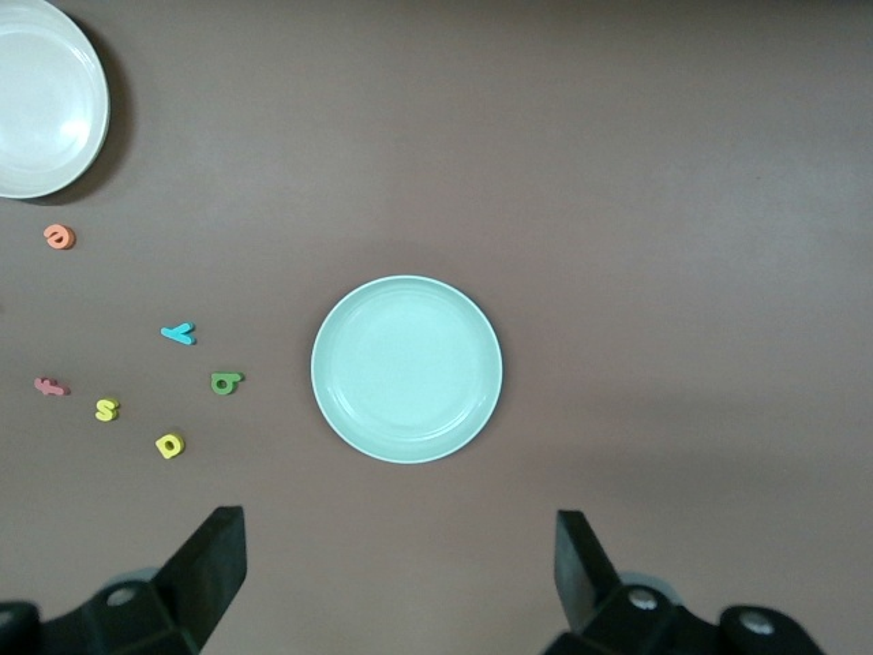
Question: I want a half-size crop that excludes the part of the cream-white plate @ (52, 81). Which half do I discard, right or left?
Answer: Left.

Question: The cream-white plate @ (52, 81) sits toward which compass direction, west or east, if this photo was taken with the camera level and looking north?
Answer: West.

